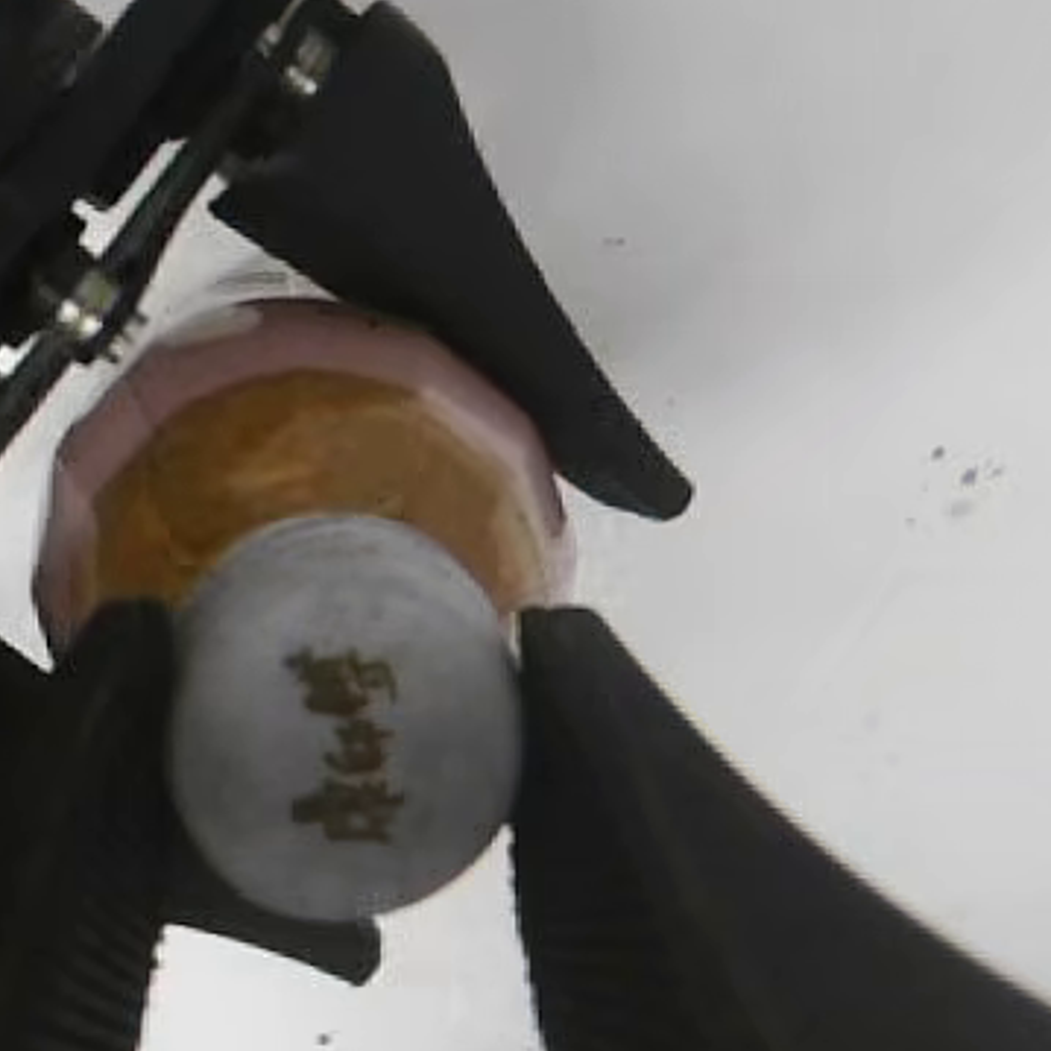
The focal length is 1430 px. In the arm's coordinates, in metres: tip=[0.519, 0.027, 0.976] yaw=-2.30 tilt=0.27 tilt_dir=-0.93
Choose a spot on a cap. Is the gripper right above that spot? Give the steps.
Cap: pixel (343, 712)
Where the gripper would land: (350, 718)
Error right in the image: about -0.001 m
Error up in the image: about 0.006 m
Image right, in the arm's axes = (cos(yaw), sin(yaw)) = (cos(-2.30), sin(-2.30)) = (-0.666, -0.746)
Image up, in the arm's axes = (-sin(yaw), cos(yaw)) = (0.746, -0.666)
Move = error right * image right + error up * image up = -0.001 * (-0.666, -0.746) + 0.006 * (0.746, -0.666) = (0.005, -0.003) m
New position = tip + move = (0.519, 0.027) + (0.005, -0.003) = (0.524, 0.024) m
Length of the move = sqrt(0.005^2 + (-0.003)^2) = 0.006 m
Lined up (within 0.02 m)? 0.006 < 0.02, so yes
